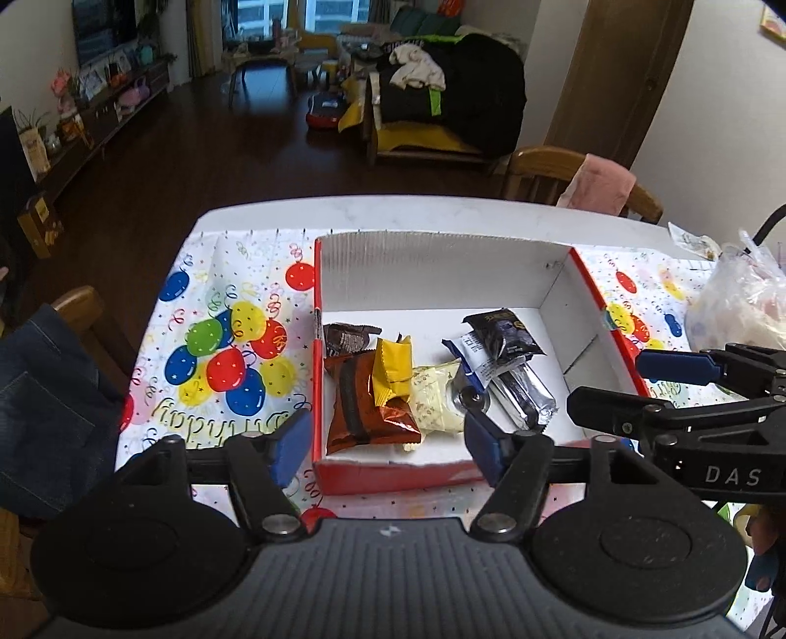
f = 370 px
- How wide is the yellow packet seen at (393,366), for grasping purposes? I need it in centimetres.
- 3.3 centimetres
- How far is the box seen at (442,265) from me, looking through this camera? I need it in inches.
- 15.1 inches
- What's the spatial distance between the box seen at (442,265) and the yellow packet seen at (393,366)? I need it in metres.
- 0.146 metres
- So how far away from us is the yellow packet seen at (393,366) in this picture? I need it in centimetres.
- 28.8 centimetres
